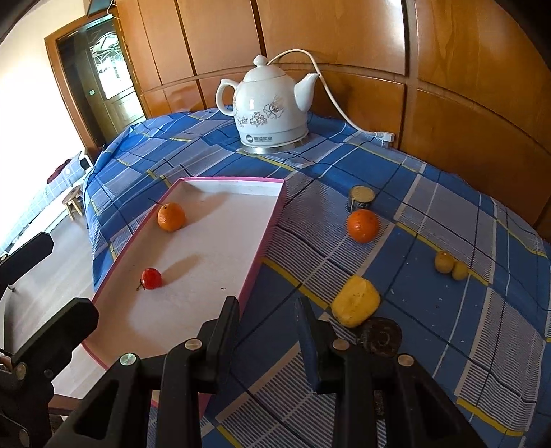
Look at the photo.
> Estimate the depth separation of the spot at pixel (78, 238) relative to the cloth near (450, 315). I need it in cm. Round it. Just the number.
107
> Estimate the depth separation of the round orange near (363, 227) relative to the yellow chunk near (356, 302). I need it in cm. Round it. Just the number.
6
> Estimate the depth separation of the spot at pixel (321, 168) relative to the spot at pixel (118, 271). I need it in cm. Round it. Just the number.
12
> Estimate the depth separation of the spot at pixel (418, 172) relative to the spot at pixel (362, 263). I need it in cm. Round it. Just the number.
11
> Estimate the depth separation of the spot at pixel (81, 231) relative to the spot at pixel (100, 232). I need it in cm. Round it. Just the number.
100
> what's the real distance the round orange near (363, 227) to the cloth near (450, 315)
I need it in cm. Round it. Just the number.
15
